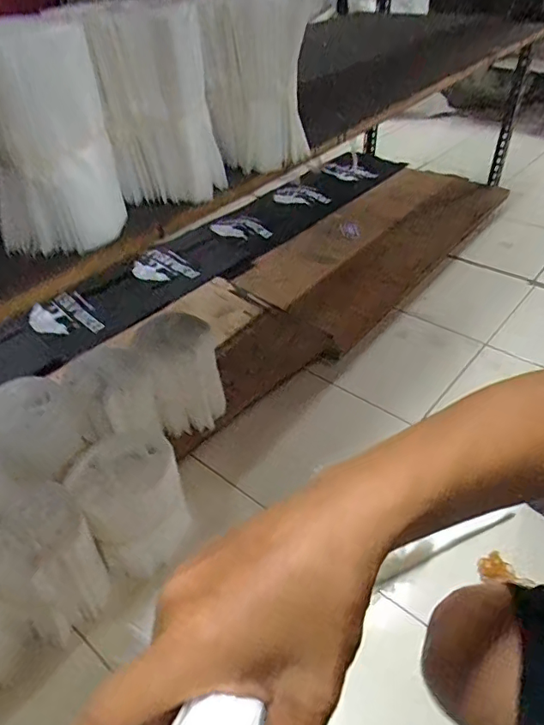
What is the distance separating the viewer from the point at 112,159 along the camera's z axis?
0.52 metres

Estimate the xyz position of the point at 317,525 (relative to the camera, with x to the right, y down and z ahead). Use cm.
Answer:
(1.9, 6.8, 21.6)

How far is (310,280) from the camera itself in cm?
151.2

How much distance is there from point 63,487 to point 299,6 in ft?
2.08

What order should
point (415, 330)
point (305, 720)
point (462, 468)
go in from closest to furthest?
point (305, 720), point (462, 468), point (415, 330)

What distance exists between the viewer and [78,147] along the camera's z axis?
45.3 centimetres

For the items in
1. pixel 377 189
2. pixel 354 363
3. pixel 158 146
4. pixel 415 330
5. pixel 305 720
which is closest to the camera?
pixel 305 720

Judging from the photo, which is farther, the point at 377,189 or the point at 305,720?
the point at 377,189

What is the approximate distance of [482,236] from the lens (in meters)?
1.61

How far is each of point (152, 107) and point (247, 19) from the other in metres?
0.16

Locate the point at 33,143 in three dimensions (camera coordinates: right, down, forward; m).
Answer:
(-0.199, -0.183, 0.429)

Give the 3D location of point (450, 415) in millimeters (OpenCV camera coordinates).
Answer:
(98, 29, 283)

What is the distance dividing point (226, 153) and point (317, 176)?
4.554 feet

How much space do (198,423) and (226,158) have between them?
0.45 m

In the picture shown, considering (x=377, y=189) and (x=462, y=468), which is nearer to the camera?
(x=462, y=468)

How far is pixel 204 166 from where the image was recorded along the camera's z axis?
0.57 m

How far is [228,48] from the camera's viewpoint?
0.56 metres

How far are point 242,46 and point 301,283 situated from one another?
0.96 metres

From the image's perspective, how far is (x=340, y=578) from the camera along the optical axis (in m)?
0.21

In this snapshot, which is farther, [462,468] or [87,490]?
[87,490]

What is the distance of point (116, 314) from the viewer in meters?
1.17

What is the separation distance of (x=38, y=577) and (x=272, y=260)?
108.1cm

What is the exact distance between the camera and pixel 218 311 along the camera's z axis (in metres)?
1.16
